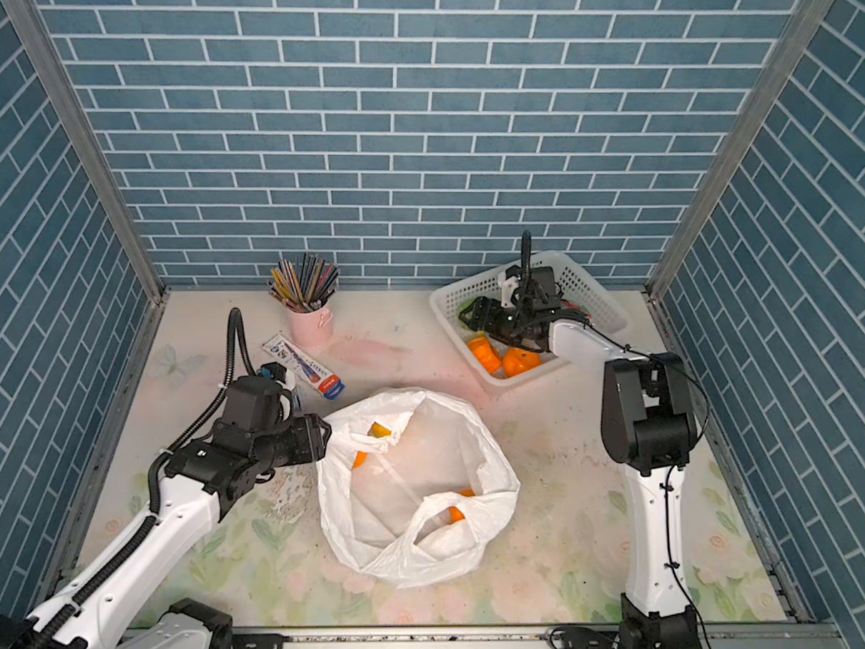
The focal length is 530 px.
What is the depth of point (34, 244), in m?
0.84
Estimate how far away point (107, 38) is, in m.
0.85
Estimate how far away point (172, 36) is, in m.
0.84
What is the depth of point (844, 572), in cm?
76.5
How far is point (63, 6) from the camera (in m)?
0.81
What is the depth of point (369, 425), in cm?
86.1
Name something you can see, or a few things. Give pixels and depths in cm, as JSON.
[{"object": "coloured pencils bunch", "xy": [307, 282], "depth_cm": 107.2}]
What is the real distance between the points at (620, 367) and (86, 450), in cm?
95.0
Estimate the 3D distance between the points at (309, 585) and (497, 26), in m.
0.92
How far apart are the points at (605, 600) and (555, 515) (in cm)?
14.1
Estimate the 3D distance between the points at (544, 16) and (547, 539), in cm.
83.7
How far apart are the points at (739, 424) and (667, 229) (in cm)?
43.4
